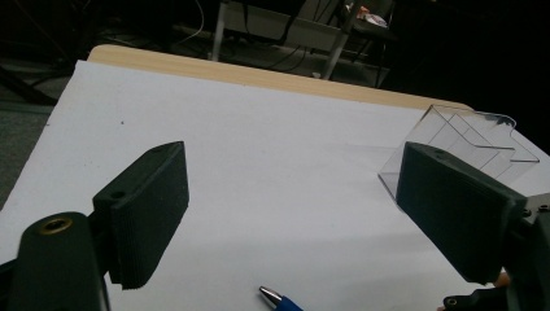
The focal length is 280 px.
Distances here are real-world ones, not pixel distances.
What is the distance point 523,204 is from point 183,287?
0.185 m

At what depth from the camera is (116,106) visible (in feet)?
0.956

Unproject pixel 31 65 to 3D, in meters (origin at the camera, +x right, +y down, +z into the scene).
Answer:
(-1.087, -0.404, 1.249)

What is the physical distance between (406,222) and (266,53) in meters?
1.900

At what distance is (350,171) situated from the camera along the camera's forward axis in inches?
12.95

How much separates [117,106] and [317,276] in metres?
0.255

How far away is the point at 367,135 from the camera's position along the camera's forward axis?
400 millimetres

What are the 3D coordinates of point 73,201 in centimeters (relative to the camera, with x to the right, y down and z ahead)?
(-14.8, 3.4, 20.5)

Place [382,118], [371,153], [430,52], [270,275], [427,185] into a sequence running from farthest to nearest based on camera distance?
[430,52]
[382,118]
[371,153]
[270,275]
[427,185]

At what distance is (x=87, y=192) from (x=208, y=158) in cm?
10.3

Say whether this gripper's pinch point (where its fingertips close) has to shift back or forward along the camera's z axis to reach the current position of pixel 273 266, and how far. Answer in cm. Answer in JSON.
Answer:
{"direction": "forward", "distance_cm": 10.2}

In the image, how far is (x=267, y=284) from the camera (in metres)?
0.204

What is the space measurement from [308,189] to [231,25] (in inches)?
58.06

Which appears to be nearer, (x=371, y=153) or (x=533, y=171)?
(x=371, y=153)

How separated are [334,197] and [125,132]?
0.707 ft

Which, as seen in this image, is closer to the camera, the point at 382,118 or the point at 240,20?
the point at 382,118

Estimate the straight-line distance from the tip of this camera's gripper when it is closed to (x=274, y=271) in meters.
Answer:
0.128

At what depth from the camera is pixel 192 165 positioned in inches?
10.45

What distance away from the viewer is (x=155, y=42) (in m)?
1.469

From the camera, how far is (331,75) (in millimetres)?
2090

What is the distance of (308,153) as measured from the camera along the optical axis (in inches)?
13.03

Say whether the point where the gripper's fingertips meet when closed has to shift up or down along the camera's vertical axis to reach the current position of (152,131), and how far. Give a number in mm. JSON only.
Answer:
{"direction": "up", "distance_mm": 32}

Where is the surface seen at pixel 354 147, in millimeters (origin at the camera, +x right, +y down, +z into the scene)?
(104, -11, 369)

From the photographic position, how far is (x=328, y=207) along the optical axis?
277 mm

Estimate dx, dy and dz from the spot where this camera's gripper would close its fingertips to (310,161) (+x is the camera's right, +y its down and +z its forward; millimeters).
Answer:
(31, -1, 208)

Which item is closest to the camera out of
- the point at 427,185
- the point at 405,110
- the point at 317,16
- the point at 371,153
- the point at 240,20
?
the point at 427,185

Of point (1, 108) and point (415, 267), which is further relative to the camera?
point (1, 108)
